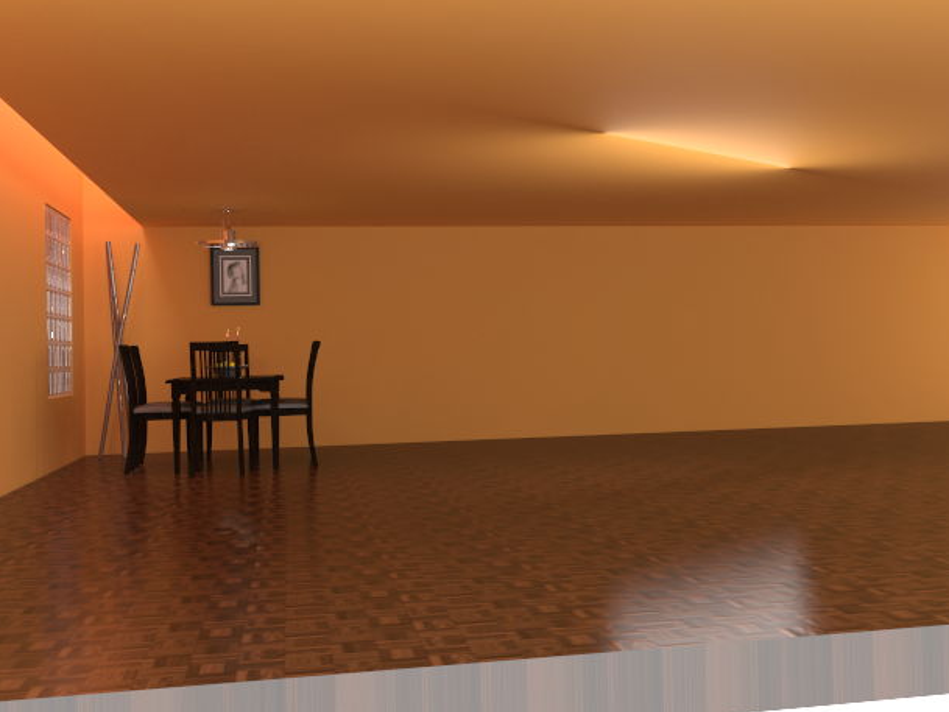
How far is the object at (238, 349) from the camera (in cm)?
881.1
